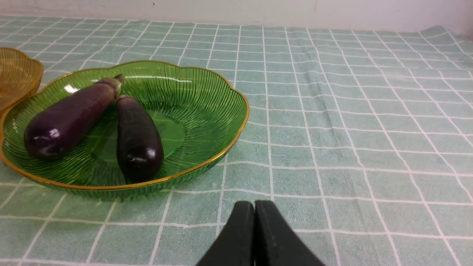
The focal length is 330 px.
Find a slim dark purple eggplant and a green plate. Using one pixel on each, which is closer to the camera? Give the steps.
Slim dark purple eggplant: at (60, 126), depth ≈ 32.6 cm
Green plate: at (197, 109), depth ≈ 42.7 cm
Depths: 32.6 < 42.7
Answer: slim dark purple eggplant
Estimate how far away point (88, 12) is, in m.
0.73
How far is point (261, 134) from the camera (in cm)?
39.4
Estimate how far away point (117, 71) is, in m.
0.44
